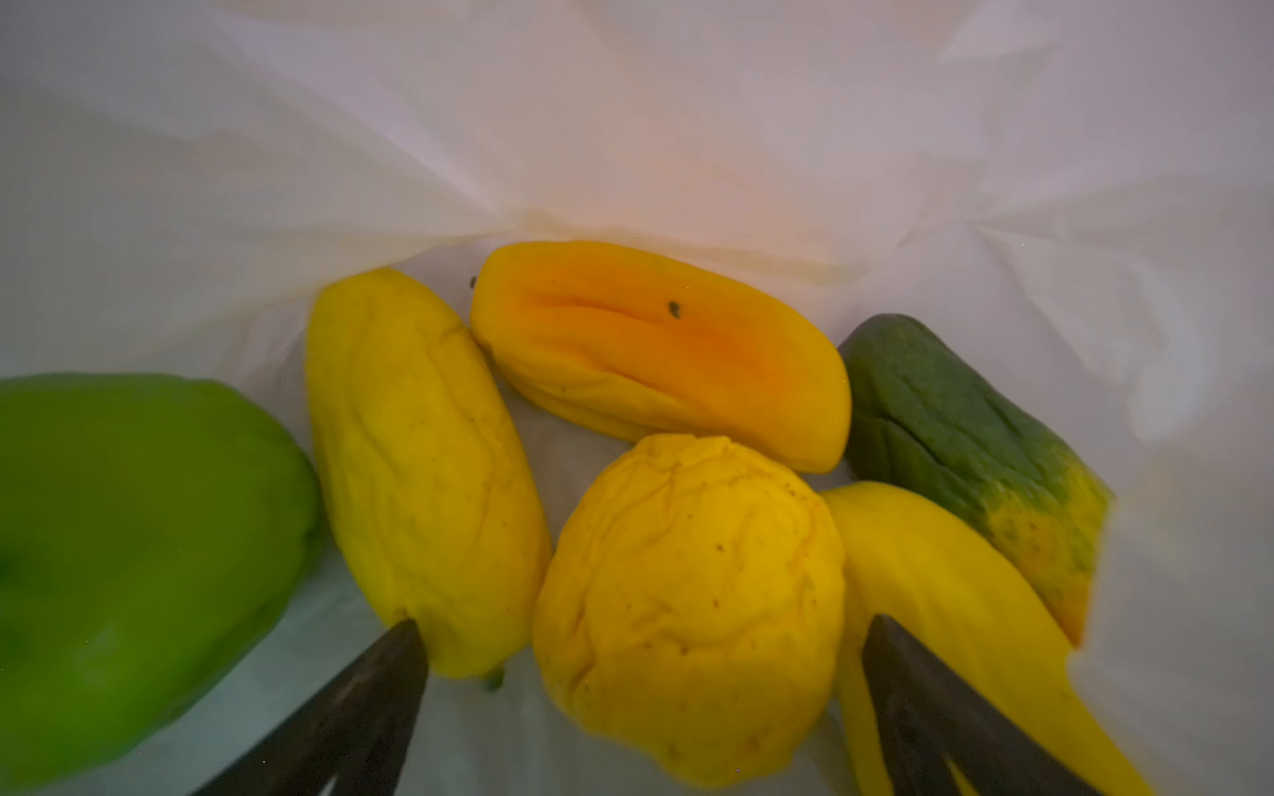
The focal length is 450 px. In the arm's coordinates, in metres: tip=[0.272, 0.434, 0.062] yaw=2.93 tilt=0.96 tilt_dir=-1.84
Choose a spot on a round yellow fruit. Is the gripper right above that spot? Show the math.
Round yellow fruit: at (689, 605)
Going straight down, the gripper lands at: (635, 643)
Gap right in the image ≈ 0.009 m
Gap up in the image ≈ 0.005 m
Image right, in the arm's axes = (cos(yaw), sin(yaw)) = (cos(2.93), sin(2.93)) = (-0.978, 0.210)
Image up, in the arm's axes = (-sin(yaw), cos(yaw)) = (-0.210, -0.978)
Move = gap right * image right + gap up * image up = 0.009 * (-0.978, 0.210) + 0.005 * (-0.210, -0.978) = (-0.010, -0.003) m
Goal = tip + move = (0.272, 0.434) + (-0.010, -0.003) = (0.262, 0.431) m
Distance to move = sqrt((-0.010)^2 + (-0.003)^2) = 0.010 m
Lined up (within 0.02 m)? 0.010 < 0.02, so yes
